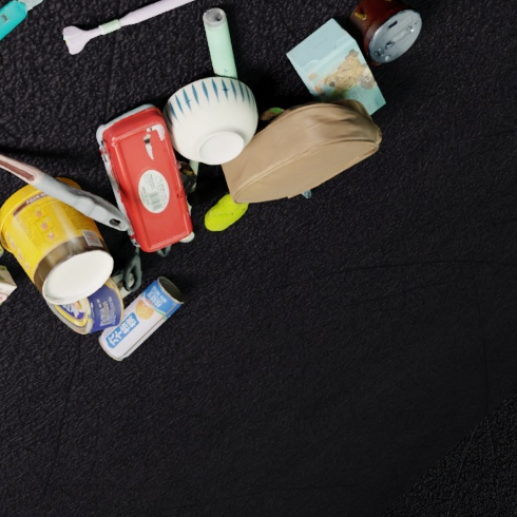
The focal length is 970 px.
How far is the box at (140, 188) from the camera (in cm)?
118.0
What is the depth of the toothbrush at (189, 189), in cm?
130.6
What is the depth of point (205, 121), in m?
1.133
